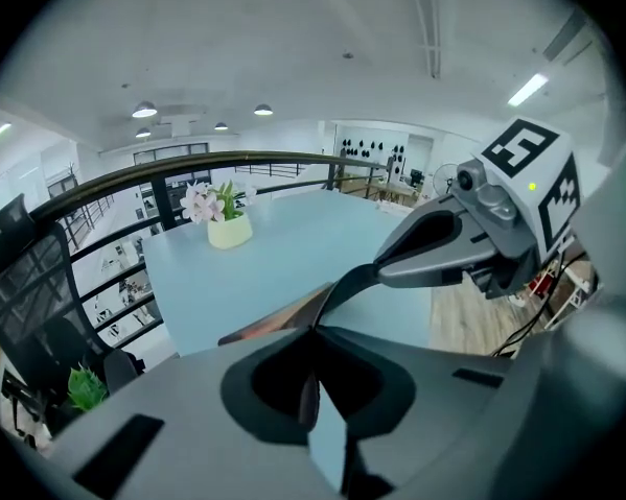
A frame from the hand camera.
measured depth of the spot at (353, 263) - 38.5 centimetres.
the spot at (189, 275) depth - 29.0 centimetres.
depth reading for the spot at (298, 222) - 56.6 centimetres.
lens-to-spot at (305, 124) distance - 407.1 centimetres.
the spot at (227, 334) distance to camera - 20.1 centimetres.
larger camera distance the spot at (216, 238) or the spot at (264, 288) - The spot at (216, 238).
